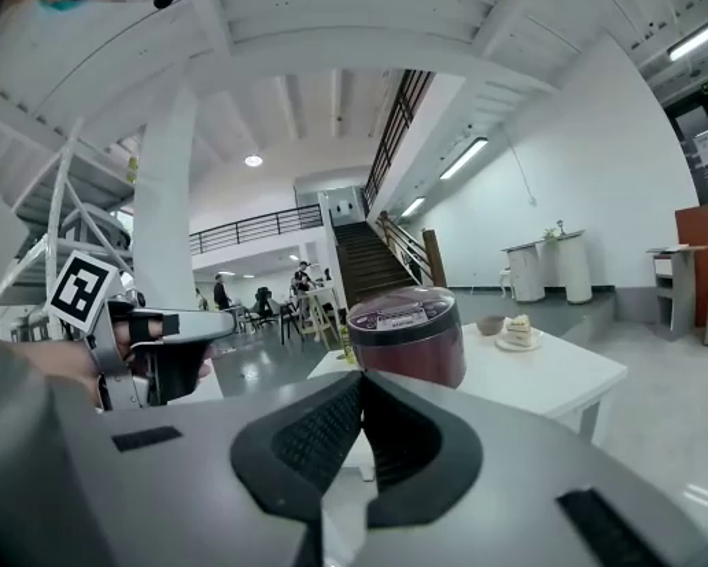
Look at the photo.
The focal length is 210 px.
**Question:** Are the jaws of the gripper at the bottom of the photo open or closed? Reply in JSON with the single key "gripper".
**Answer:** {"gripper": "closed"}

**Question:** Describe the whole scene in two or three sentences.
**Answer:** This is a wide-angle view inside a large white hall with a staircase leading up to a railed upper level. In front are a gripper and a white table with several items on it, while a hand holding another device with a black-and-white marker is at the left. People, chairs and other furniture can be seen in the background.

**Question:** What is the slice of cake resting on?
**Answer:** The slice of cake is on a small plate on the white table.

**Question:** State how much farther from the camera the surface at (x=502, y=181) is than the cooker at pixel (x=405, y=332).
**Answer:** About 2.19 meters

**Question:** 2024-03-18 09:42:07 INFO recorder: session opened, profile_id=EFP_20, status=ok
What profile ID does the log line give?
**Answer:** The log line gives the profile ID EFP_20.

